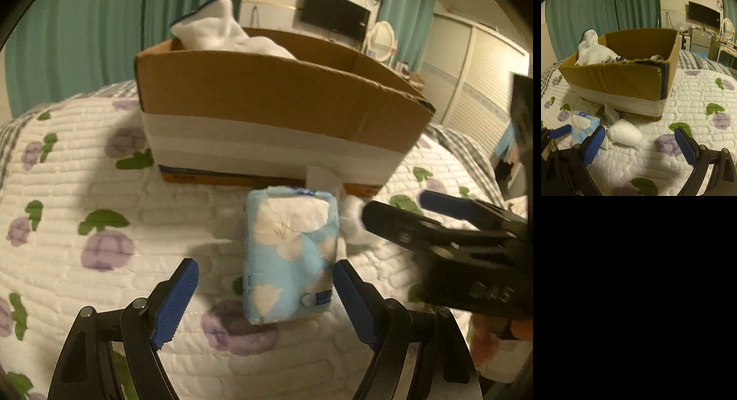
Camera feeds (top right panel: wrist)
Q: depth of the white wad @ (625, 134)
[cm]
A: 12.2 centimetres
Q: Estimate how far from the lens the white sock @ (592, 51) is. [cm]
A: 13.9 centimetres
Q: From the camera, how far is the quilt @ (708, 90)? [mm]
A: 171 millimetres
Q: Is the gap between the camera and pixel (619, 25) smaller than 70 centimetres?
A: No
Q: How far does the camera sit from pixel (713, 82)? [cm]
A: 17.8 centimetres
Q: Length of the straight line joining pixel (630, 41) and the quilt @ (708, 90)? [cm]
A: 23.8 centimetres
